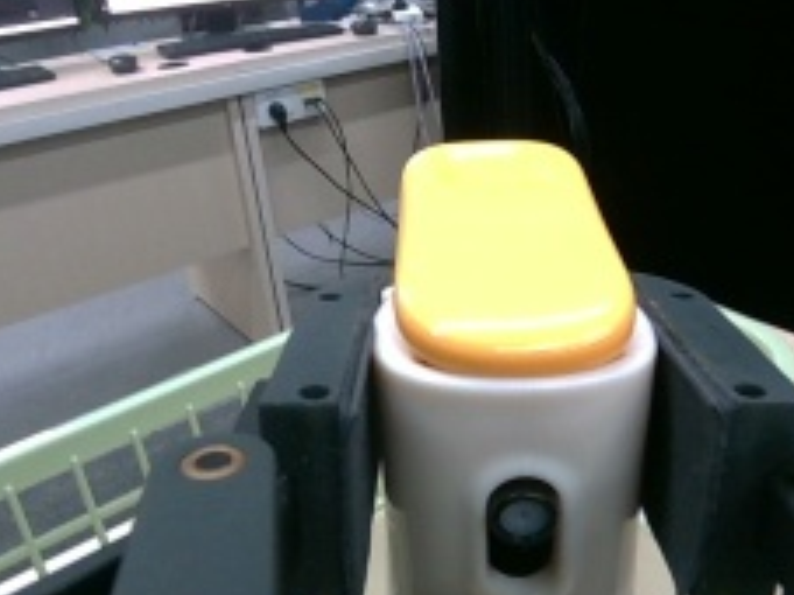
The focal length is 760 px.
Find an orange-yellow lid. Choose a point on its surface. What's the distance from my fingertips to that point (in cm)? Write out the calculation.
Where the fingertips would meet: pixel (505, 330), depth ≈ 11.4 cm
Orange-yellow lid: pixel (515, 299), depth ≈ 8.2 cm
Ahead = object depth − fingertip depth = 8.2 − 11.4 = -3.2 cm
Right of the fingertips ≈ -0.1 cm
Down from the fingertips ≈ -0.5 cm
Straight-line distance = √(ahead² + right² + down²) = √((-3.2)² + (-0.1)² + (-0.5)²) = 3.2 cm
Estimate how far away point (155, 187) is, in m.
1.648
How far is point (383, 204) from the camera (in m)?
2.011
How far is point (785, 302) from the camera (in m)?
1.339
